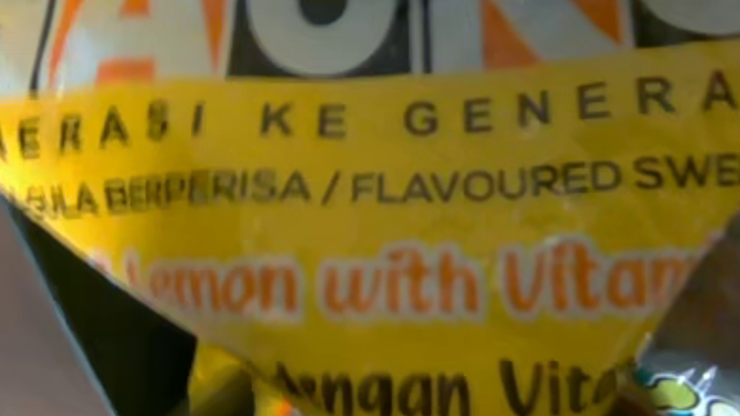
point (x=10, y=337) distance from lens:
33.6cm.
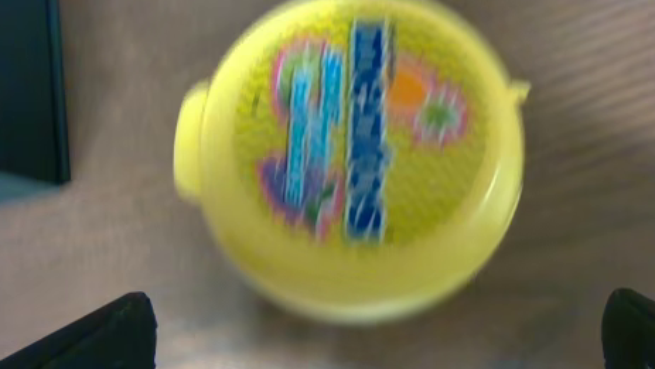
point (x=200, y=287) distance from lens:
16.3cm.
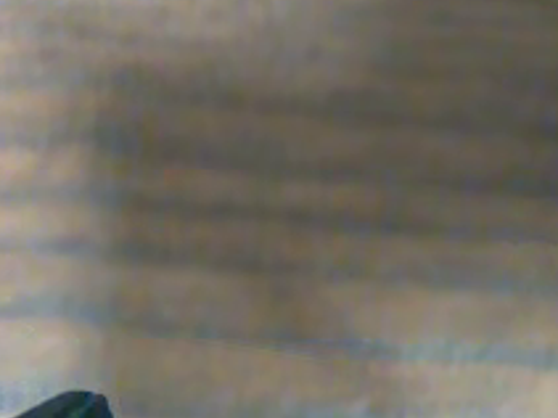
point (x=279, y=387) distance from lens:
17.2cm.
